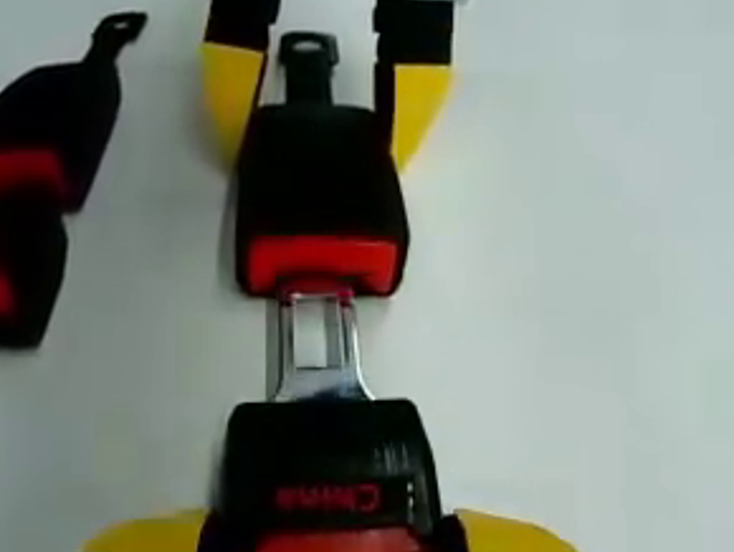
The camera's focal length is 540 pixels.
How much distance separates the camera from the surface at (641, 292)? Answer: 19.2 centimetres
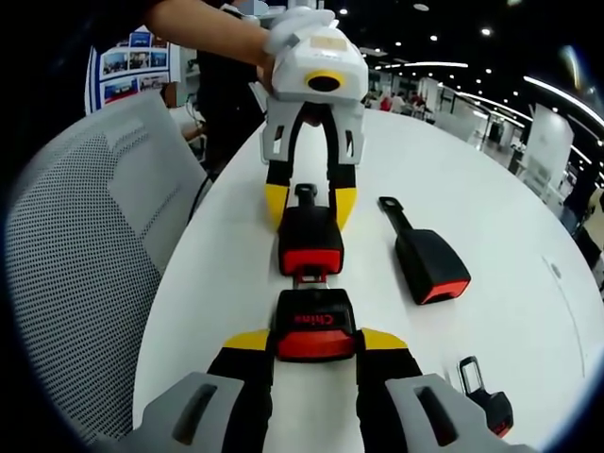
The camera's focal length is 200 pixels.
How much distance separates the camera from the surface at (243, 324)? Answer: 13.1 centimetres
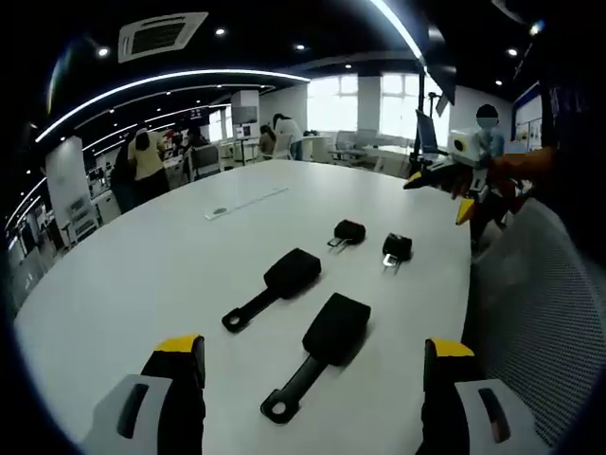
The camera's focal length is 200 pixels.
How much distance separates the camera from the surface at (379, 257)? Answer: 33.2 centimetres
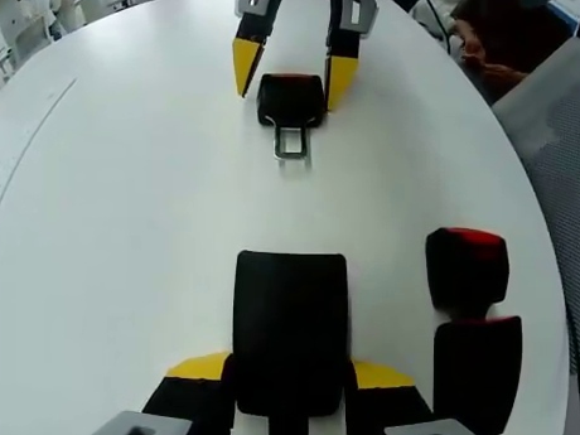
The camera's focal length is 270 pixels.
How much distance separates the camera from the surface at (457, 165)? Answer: 19.2 centimetres
